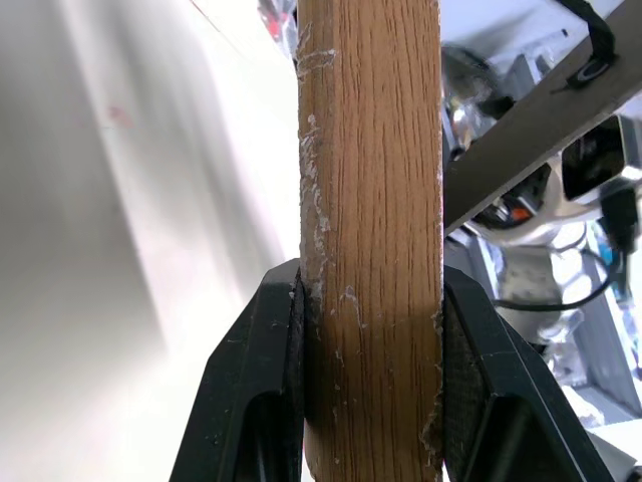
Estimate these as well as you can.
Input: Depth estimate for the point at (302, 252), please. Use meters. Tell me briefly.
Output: From the lens, the point at (302, 252) is about 0.078 m away.
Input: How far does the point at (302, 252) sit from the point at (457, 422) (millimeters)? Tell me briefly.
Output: The point at (457, 422) and the point at (302, 252) are 41 mm apart.
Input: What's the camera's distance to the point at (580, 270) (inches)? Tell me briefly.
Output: The point at (580, 270) lies at roughly 11.5 in from the camera.
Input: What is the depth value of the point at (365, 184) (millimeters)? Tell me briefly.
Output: The distance from the camera to the point at (365, 184) is 73 mm.
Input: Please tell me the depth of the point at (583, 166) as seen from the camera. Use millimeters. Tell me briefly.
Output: The point at (583, 166) is at a depth of 219 mm.
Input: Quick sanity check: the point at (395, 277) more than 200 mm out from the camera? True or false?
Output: false
